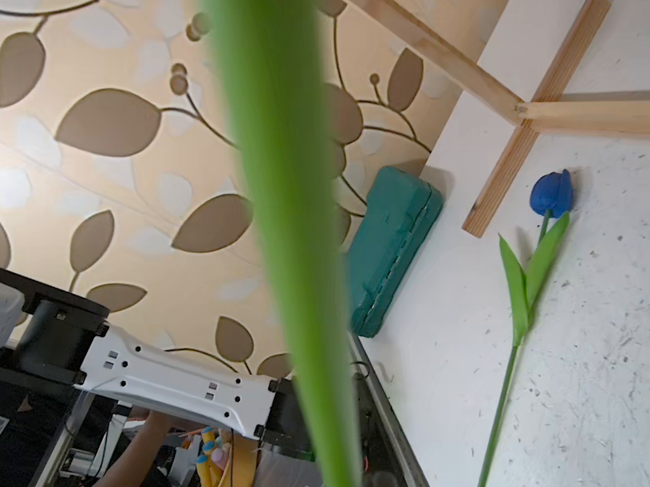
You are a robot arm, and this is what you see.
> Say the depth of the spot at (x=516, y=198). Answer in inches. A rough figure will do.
18 inches.
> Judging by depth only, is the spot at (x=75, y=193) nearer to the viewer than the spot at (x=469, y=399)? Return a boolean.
False
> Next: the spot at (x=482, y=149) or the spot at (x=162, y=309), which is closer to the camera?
The spot at (x=482, y=149).
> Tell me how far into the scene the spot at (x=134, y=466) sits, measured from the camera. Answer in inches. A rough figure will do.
34 inches.
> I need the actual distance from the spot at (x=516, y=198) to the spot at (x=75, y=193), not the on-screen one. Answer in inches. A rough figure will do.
26 inches.
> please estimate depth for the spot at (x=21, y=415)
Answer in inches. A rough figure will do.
32 inches.
